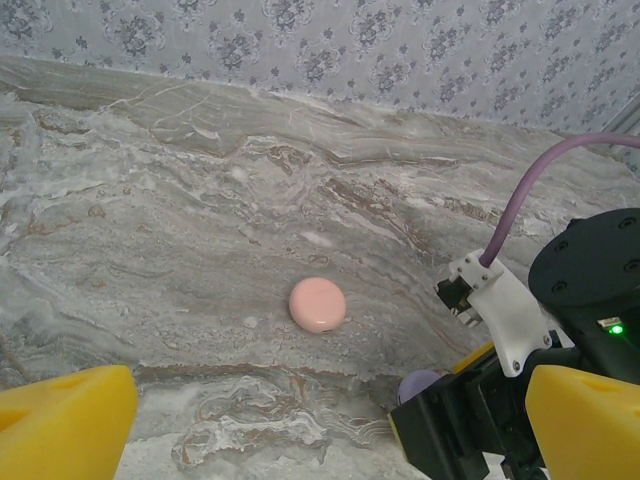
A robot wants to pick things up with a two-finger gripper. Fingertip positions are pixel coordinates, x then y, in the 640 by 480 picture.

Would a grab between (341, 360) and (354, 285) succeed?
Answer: No

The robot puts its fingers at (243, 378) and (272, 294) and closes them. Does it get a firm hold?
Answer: No

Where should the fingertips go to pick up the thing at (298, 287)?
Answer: [[280, 288], [350, 330]]

